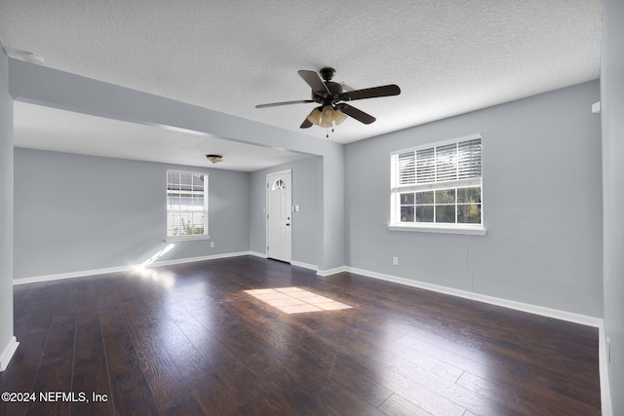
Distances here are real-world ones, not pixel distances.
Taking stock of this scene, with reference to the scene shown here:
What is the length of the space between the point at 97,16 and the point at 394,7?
197 cm

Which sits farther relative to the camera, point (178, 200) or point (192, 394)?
point (178, 200)

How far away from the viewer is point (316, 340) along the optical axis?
2.50 meters

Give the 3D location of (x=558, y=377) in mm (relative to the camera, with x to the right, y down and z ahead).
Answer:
(1749, 1205, 1931)

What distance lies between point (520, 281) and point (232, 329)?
10.8 feet

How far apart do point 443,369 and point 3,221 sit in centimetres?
359

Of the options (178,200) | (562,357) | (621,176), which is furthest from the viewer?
(178,200)

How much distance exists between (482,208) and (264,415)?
11.0 feet

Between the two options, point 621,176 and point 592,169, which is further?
point 592,169

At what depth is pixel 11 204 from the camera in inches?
91.9

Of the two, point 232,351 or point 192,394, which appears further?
point 232,351

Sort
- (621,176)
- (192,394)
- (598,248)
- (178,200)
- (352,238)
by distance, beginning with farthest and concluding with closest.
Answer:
(178,200)
(352,238)
(598,248)
(192,394)
(621,176)

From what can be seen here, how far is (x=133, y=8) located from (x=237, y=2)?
0.68 m

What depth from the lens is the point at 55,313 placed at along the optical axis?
323 cm

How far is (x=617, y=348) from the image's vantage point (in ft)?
4.25

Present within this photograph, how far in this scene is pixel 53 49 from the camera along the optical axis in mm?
2160

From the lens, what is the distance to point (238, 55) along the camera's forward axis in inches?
89.8

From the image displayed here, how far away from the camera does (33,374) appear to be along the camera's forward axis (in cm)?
200

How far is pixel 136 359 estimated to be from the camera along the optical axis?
2.20 meters

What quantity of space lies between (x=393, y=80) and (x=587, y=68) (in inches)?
68.8

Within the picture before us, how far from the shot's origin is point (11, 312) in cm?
235

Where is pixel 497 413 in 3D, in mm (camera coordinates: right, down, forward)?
(1093, 1211, 1600)

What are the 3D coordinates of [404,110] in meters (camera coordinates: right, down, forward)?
(1.19, -1.26, 3.50)
